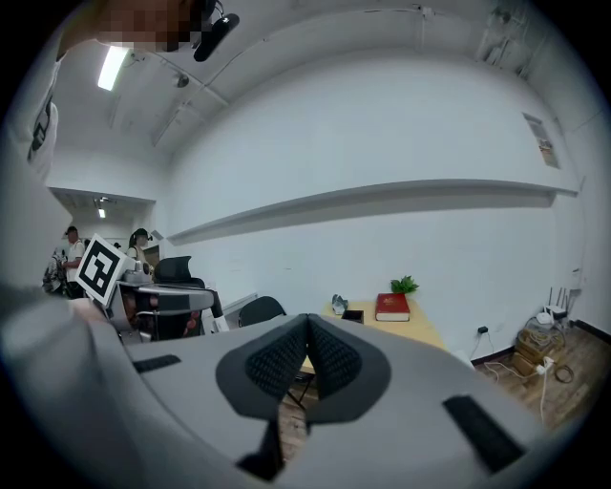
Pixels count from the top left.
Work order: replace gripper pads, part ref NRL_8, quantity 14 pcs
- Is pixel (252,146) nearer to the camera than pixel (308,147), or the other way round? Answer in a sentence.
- Between pixel (308,147) and pixel (252,146), the one closer to the camera is pixel (308,147).
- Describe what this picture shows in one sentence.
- A fisheye view over a grey gripper with dark textured fingers, looking into a white-walled room with a wooden-topped table, office chairs, some people in the background and cabling on the floor at right.
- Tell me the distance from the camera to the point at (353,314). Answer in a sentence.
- The depth of the point at (353,314) is 598 mm.
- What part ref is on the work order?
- NRL_8
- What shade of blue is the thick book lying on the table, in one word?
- Red
